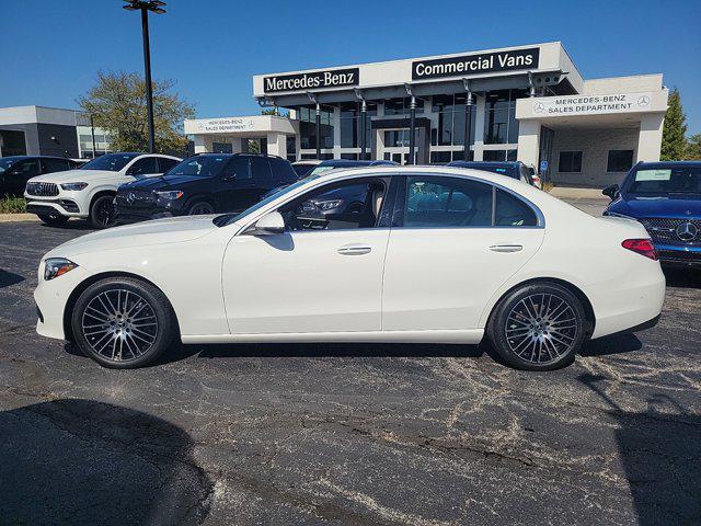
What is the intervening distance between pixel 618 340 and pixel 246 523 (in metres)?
4.08

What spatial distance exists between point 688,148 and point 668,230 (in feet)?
220

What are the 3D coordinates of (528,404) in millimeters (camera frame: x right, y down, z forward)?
(1230, 980, 3576)

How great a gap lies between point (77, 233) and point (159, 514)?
11.0 metres

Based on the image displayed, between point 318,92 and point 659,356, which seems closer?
point 659,356

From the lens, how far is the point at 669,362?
174 inches

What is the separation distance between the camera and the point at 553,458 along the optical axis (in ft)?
9.59

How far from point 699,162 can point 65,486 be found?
9529 mm

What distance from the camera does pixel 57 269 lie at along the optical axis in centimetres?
403

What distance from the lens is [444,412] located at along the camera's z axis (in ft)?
11.3

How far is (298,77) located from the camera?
129ft

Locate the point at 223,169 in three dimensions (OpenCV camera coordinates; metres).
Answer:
(-2.47, -1.83, 10.09)

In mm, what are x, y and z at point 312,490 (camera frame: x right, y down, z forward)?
(-190, 1143, 2602)

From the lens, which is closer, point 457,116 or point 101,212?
point 101,212

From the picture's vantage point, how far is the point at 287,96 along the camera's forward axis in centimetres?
4159

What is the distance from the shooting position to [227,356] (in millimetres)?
4414

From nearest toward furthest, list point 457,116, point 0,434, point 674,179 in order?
point 0,434, point 674,179, point 457,116

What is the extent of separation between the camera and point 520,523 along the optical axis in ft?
7.77

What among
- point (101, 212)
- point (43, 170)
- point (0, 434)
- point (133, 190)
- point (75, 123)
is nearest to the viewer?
point (0, 434)

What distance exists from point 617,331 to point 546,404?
1079mm

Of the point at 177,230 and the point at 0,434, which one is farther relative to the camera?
the point at 177,230

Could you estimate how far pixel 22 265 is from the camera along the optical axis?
324 inches

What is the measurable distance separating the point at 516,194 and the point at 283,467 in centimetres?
275
